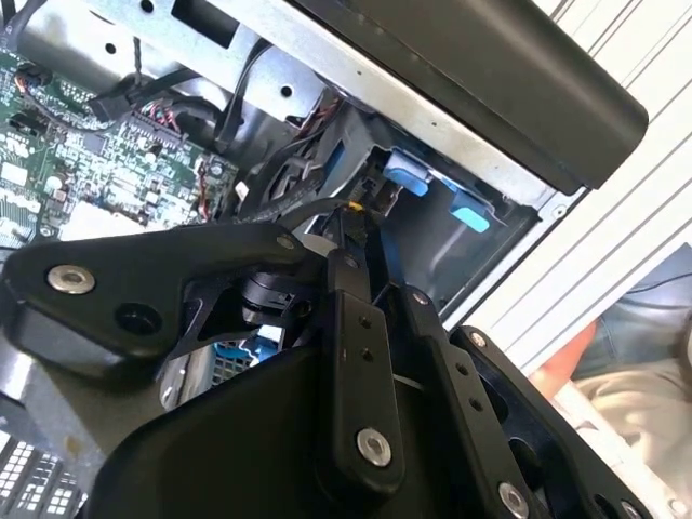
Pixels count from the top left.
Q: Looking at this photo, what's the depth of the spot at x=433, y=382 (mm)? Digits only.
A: 89
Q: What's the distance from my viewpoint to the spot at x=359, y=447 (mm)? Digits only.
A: 63
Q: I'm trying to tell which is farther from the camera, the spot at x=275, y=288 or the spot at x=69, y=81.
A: spot at x=69, y=81
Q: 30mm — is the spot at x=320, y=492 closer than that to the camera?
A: no
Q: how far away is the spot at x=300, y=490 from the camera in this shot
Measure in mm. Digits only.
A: 61
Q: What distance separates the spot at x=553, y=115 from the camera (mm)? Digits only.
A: 133
